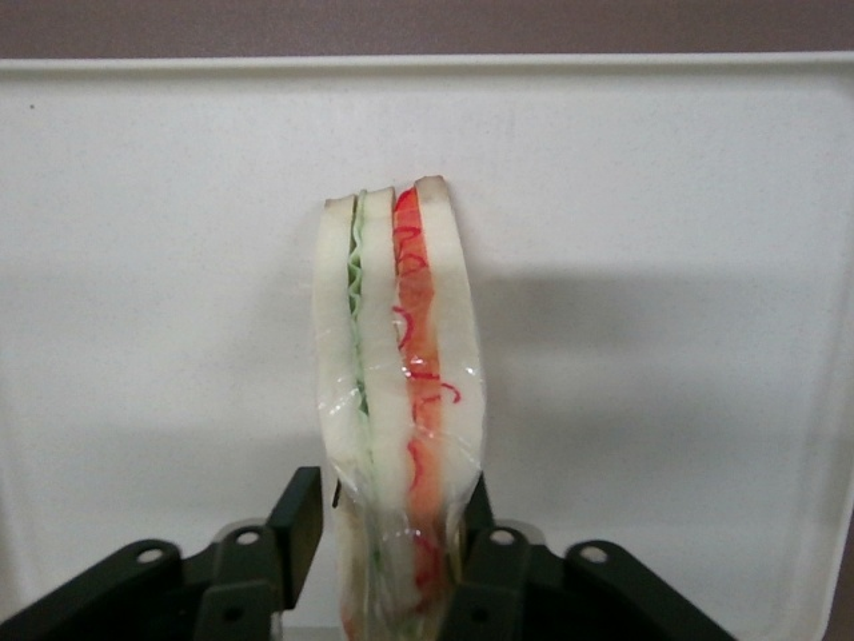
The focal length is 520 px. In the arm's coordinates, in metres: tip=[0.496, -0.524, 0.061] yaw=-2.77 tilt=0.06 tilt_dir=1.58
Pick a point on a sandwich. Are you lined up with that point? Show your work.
Sandwich: pixel (400, 333)
Where the gripper would land: (392, 493)
Error right in the picture ≈ 0.004 m
Error up in the picture ≈ 0.053 m
Picture right, in the arm's axes = (cos(yaw), sin(yaw)) = (cos(-2.77), sin(-2.77)) = (-0.932, -0.363)
Picture up, in the arm's axes = (-sin(yaw), cos(yaw)) = (0.363, -0.932)
Move = error right × picture right + error up × picture up = 0.004 × (-0.932, -0.363) + 0.053 × (0.363, -0.932) = (0.016, -0.051) m
New position = tip + move = (0.496, -0.524) + (0.016, -0.051) = (0.512, -0.575) m
Length of the move = √(0.016² + (-0.051)²) = 0.053 m
Lined up (within 0.02 m)? 0.053 ≥ 0.02, so no
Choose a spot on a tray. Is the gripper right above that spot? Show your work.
Tray: pixel (667, 269)
Where the gripper would land: (392, 493)
Error right in the picture ≈ 0.105 m
Error up in the picture ≈ 0.064 m
Picture right, in the arm's axes = (cos(yaw), sin(yaw)) = (cos(-2.77), sin(-2.77)) = (-0.932, -0.363)
Picture up, in the arm's axes = (-sin(yaw), cos(yaw)) = (0.363, -0.932)
Move = error right × picture right + error up × picture up = 0.105 × (-0.932, -0.363) + 0.064 × (0.363, -0.932) = (-0.075, -0.098) m
New position = tip + move = (0.496, -0.524) + (-0.075, -0.098) = (0.421, -0.622) m
Length of the move = √((-0.075)² + (-0.098)²) = 0.123 m
Lined up (within 0.02 m)? 0.123 ≥ 0.02, so no
